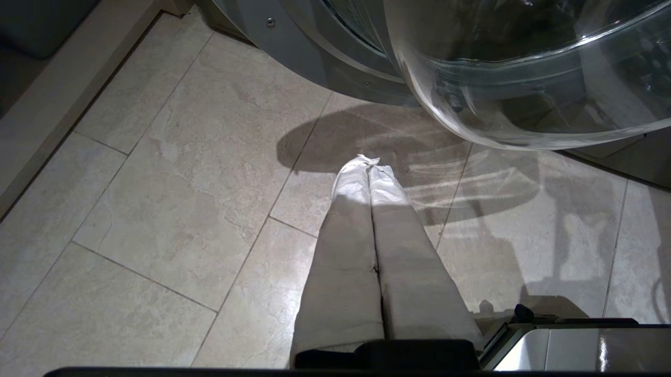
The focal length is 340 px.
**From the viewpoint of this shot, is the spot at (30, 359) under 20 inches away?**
No

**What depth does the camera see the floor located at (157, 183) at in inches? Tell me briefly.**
28.2 inches from the camera.

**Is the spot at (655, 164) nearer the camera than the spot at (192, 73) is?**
Yes

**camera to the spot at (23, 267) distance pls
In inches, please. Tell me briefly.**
The spot at (23, 267) sits about 26.2 inches away.

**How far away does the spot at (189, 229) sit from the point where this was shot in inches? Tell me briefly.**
Roughly 27.0 inches.

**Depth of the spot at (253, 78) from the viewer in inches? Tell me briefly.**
31.3 inches, roughly.

